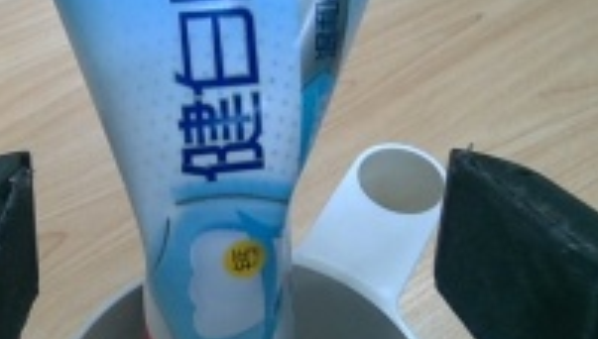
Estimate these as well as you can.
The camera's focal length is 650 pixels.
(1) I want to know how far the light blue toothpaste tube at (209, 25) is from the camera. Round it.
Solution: Approximately 8 cm
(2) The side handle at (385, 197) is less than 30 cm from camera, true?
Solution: Yes
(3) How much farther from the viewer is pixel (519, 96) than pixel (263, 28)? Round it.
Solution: Approximately 25 cm
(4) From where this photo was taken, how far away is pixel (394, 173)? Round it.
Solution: Approximately 16 cm
